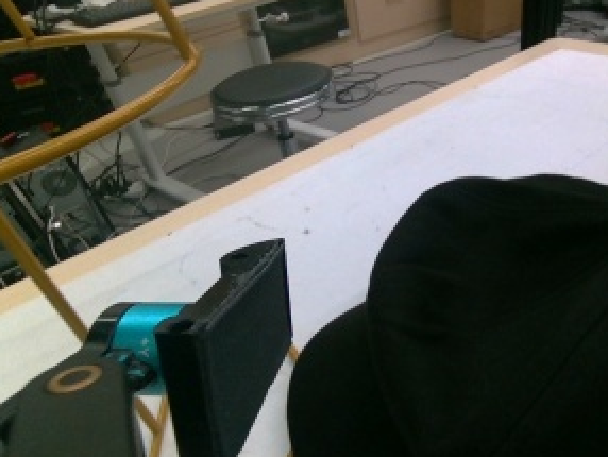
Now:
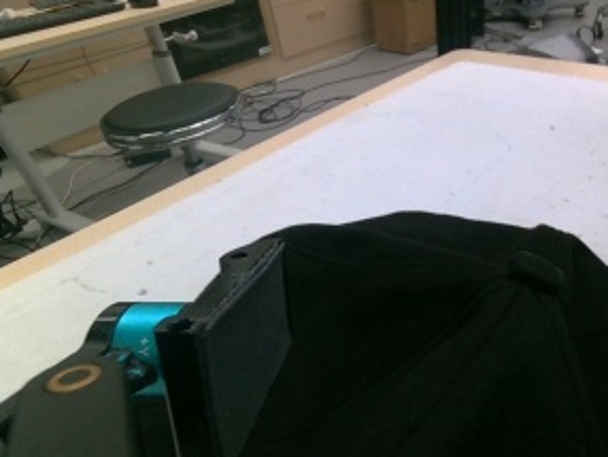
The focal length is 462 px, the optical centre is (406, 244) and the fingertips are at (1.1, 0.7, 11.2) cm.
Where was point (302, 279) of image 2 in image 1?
[474, 219]
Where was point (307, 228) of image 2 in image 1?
[473, 180]
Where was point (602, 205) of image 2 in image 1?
out of view
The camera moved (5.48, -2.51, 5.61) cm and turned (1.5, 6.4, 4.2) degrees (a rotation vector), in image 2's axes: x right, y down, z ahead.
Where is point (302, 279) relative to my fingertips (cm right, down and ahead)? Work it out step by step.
In image 1: (474, 219)
Lens distortion: small
Without the rotation = (474, 219) rotated by (-1.5, -6.4, -4.2) degrees = (420, 228)
Disparity in x = 420 - 302 = 118 px
Pixels from centre = 420 - 406 = 14 px
Depth = (focal length × move right - pixels from centre × move ahead) / disparity = (462 × 5.48 - 14 × 5.61) / 118 = (2531.76 - 78.54) / 118 = 2453.22 / 118 = 20.8 cm
Right of the camera = (x - centre x) × depth / focal length = (302 - 406) × 20.8 / 462 = -4.7 cm
Down from the camera = (y - centre y) × depth / focal length = (279 - 244) × 20.8 / 462 = 1.6 cm
From the fingertips = (right, down, depth) - fingertips = (-4.7, 1.6, 20.8) - (1.1, 0.7, 11.2) = (-5.8, 0.9, 9.6) cm
If I closed now, would that point be between the fingertips? no
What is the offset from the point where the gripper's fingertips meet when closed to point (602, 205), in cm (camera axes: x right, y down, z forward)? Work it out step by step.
In image 1: out of view, so can't triangulate
Estimated depth ≈ 34.0 cm
Right of the camera = (x - centre x) × depth / focal length = (602 - 406) × 34.0 / 462 = 14.4 cm
Down from the camera = (y - centre y) × depth / focal length = (205 - 244) × 34.0 / 462 = -2.9 cm
From the fingertips = (right, down, depth) - fingertips = (14.4, -2.9, 34.0) - (1.1, 0.7, 11.2) = (13.3, -3.6, 22.8) cm
If I closed now, would that point be between the fingertips? no
